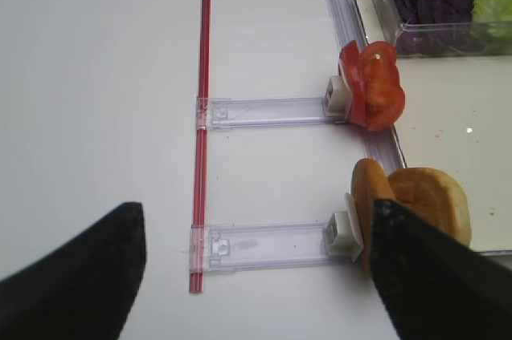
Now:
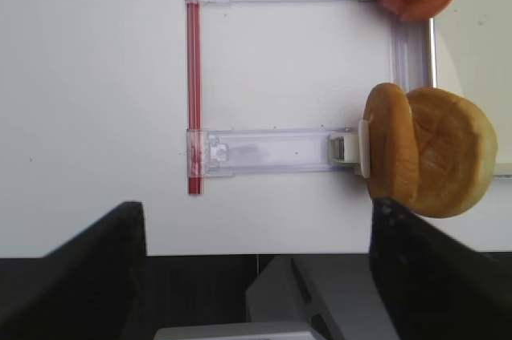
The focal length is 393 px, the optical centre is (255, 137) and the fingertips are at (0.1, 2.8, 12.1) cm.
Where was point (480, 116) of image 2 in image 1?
[444, 175]
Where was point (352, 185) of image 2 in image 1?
[353, 278]
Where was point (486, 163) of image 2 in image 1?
[460, 211]
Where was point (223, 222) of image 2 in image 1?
[223, 322]
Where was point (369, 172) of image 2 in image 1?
[362, 240]
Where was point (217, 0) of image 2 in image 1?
[221, 126]
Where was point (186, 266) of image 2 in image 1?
out of view
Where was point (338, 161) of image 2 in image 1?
[333, 243]
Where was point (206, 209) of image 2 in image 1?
[206, 308]
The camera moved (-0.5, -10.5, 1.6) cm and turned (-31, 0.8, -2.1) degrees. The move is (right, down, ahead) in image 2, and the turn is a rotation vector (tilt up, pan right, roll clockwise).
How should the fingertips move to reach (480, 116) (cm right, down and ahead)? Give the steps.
In image 1: (444, 175)
Lens distortion: small
Without the rotation = (444, 175) rotated by (31, -0.8, 2.1) degrees = (458, -42)
Disparity in y = -42 - 116 = -158 px
Pixels from centre = -42 - 137 = -179 px
Depth = (focal length × move down - pixels from centre × move ahead) / disparity = (393 × (-10.5) - (-179) × 1.6) / (-158) = (-4126.5 - (-286.4)) / (-158) = -3840.1 / (-158) = 24.3 cm
Right of the camera = (x - centre x) × depth / focal length = (480 - 255) × 24.3 / 393 = 13.9 cm
Down from the camera = (y - centre y) × depth / focal length = (116 - 137) × 24.3 / 393 = -1.3 cm
From the fingertips = (right, down, depth) - fingertips = (13.9, -1.3, 24.3) - (0.1, 2.8, 12.1) = (13.8, -4.1, 12.2) cm
If I closed now, would that point be between the fingertips? no
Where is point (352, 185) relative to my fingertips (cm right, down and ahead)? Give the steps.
In image 1: (353, 278)
Lens distortion: small
Without the rotation = (353, 278) rotated by (31, -0.8, 2.1) degrees = (342, 62)
Disparity in y = 62 - 185 = -123 px
Pixels from centre = 62 - 137 = -75 px
Depth = (focal length × move down - pixels from centre × move ahead) / disparity = (393 × (-10.5) - (-75) × 1.6) / (-123) = (-4126.5 - (-120)) / (-123) = -4006.5 / (-123) = 32.6 cm
Right of the camera = (x - centre x) × depth / focal length = (352 - 255) × 32.6 / 393 = 8.0 cm
Down from the camera = (y - centre y) × depth / focal length = (185 - 137) × 32.6 / 393 = 4.0 cm
From the fingertips = (right, down, depth) - fingertips = (8.0, 4.0, 32.6) - (0.1, 2.8, 12.1) = (7.9, 1.2, 20.5) cm
If I closed now, would that point be between the fingertips? no
